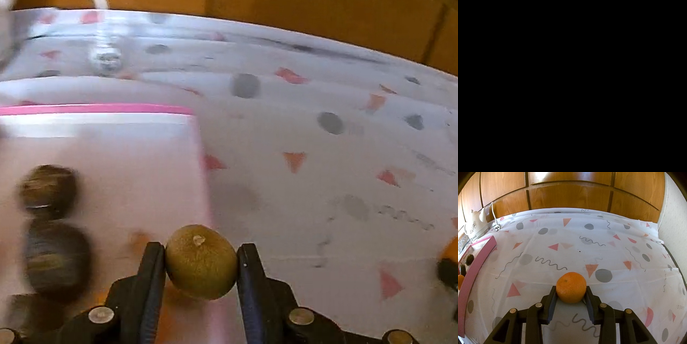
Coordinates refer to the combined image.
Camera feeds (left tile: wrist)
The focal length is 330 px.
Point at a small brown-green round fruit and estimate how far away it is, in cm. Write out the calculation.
Position in the image: (201, 261)
Opposite edges: (201, 224), (201, 299)
Size in the image = 299 - 224 = 75 px
Actual size ~ 2.7 cm
Depth = focal length * actual size / size in the image = 330 * 2.7 / 75 = 11.9 cm
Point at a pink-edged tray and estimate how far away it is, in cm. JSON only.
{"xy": [89, 109], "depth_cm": 25.5}
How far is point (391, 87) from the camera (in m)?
0.403
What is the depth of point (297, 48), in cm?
45.0
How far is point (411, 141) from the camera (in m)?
0.327
